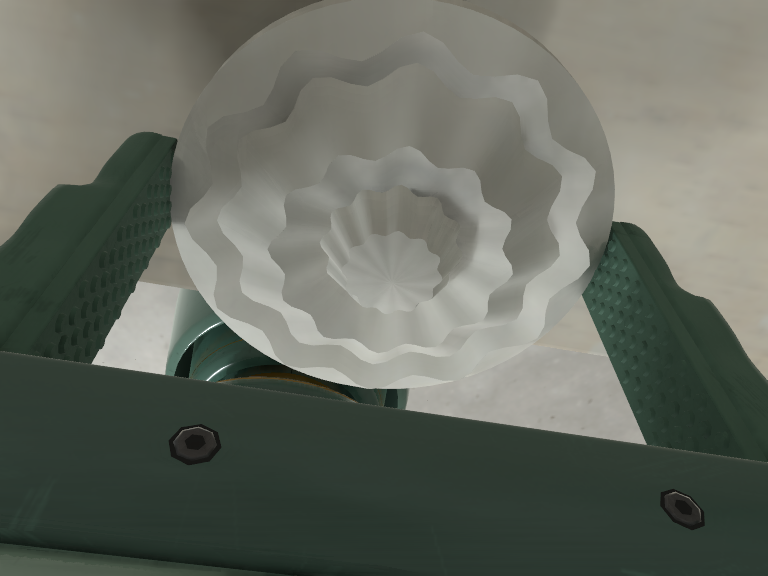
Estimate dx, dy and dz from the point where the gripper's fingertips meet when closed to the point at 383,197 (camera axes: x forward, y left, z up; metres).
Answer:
(-0.020, 0.002, 0.002)

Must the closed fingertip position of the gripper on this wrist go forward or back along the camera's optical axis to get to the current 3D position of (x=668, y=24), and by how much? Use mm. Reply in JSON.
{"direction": "forward", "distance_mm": 47}

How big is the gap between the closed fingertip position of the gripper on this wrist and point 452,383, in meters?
1.400

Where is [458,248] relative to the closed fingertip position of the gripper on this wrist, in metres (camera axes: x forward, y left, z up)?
(-0.011, -0.015, -0.009)

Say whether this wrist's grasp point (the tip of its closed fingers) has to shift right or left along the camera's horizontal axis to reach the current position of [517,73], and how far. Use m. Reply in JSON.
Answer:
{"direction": "right", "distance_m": 0.024}

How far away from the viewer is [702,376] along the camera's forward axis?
4.21 inches

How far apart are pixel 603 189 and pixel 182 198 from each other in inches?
3.70

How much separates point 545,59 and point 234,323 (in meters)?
0.098

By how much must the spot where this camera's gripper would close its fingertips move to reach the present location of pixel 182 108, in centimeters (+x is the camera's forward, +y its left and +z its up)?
(6.3, 7.2, 4.5)

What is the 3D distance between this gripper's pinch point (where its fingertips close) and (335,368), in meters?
0.045

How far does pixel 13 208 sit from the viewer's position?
23.7 cm

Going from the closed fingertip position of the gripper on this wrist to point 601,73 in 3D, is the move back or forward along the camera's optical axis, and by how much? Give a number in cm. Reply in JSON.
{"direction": "forward", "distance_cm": 5.6}

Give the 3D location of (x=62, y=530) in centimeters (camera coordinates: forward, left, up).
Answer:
(5.0, 2.6, -2.0)

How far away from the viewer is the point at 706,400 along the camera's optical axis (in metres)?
0.104

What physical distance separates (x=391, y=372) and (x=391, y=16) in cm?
9.1

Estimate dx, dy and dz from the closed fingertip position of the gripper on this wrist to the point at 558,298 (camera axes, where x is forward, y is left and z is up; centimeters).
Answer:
(0.2, -4.1, -2.0)

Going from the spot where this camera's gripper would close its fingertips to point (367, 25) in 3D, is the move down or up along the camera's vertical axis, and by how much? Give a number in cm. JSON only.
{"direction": "up", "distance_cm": 3.2}

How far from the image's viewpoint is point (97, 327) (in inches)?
4.14

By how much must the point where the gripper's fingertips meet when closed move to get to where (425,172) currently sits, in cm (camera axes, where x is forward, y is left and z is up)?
(-2.5, -0.6, 0.6)

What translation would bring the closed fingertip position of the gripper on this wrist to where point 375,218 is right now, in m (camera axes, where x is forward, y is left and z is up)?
(-0.022, 0.004, -0.003)
